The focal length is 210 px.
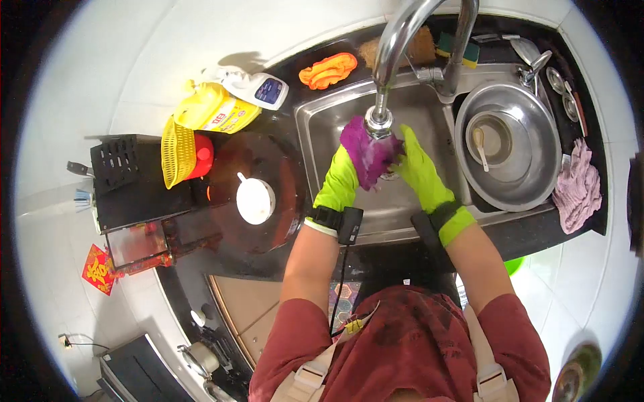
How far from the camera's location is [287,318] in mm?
272

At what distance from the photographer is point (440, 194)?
1.156ft

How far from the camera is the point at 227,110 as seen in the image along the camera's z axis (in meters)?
0.435

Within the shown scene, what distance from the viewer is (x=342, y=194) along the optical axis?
0.394 m

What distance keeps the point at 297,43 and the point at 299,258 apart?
0.470 meters

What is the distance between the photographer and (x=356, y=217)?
368mm

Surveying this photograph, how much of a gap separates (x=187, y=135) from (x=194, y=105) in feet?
0.546

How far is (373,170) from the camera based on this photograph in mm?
404

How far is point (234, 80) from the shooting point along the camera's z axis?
35.0cm

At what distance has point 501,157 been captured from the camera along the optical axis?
0.422 m

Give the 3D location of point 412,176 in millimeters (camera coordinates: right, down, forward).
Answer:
(170, -58, 395)

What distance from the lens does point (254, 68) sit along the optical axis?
1.389 ft

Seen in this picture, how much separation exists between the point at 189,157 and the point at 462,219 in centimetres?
69.6

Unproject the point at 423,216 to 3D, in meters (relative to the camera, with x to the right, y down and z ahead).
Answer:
(0.186, 0.024, 0.380)

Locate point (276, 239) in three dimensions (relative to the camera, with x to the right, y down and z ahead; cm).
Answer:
(-14.6, 9.6, 55.1)

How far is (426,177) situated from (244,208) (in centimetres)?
41.8
